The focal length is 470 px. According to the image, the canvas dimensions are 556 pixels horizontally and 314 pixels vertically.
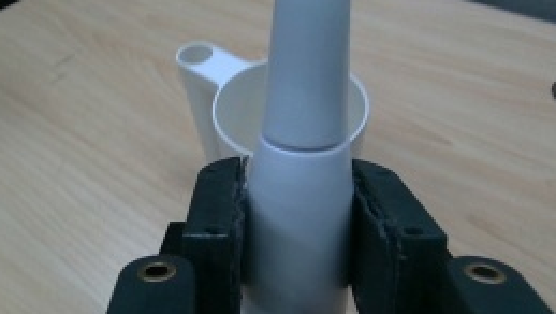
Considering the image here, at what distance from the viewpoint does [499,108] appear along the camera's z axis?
358mm

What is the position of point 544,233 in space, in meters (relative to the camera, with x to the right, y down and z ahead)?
(0.158, 0.045, 0.283)

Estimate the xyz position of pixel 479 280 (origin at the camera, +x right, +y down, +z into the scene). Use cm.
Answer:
(2.9, 1.8, 6.9)

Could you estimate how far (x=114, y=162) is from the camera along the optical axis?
34.0 cm

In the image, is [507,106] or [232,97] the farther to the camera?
[507,106]

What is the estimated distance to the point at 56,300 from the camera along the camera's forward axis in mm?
269

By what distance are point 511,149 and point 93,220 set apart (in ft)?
0.95

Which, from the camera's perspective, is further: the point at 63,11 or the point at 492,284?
the point at 63,11

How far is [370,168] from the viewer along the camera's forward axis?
0.333ft

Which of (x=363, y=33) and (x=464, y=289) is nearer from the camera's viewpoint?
(x=464, y=289)

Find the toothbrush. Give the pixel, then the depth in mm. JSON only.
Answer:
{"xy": [295, 177], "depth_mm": 83}

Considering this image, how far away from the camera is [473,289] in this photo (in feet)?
0.22

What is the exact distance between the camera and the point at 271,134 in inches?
3.31

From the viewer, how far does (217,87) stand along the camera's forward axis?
0.797 ft

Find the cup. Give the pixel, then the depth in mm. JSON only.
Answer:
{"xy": [230, 112], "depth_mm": 244}

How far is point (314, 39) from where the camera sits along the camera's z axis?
0.254 ft

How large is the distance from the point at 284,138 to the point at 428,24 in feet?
1.32

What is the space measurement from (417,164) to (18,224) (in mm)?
276

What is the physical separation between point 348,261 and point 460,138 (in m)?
0.27
